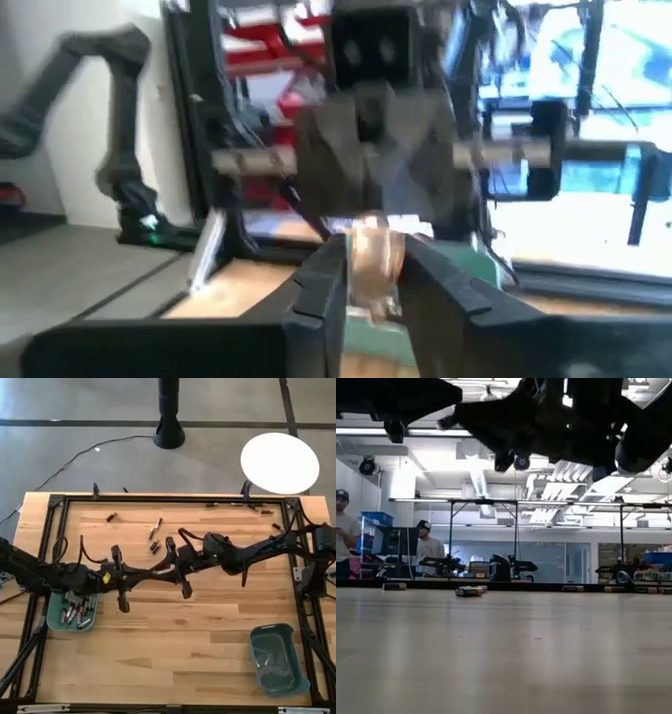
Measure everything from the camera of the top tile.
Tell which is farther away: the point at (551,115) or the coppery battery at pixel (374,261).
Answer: The point at (551,115)
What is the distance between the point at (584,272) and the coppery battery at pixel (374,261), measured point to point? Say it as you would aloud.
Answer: Five hundred thirteen millimetres
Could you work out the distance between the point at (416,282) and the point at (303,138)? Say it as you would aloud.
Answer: Ninety-five millimetres
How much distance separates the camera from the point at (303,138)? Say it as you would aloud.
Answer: One hundred fifty-eight millimetres
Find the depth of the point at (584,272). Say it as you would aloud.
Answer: Four hundred seventy-four millimetres
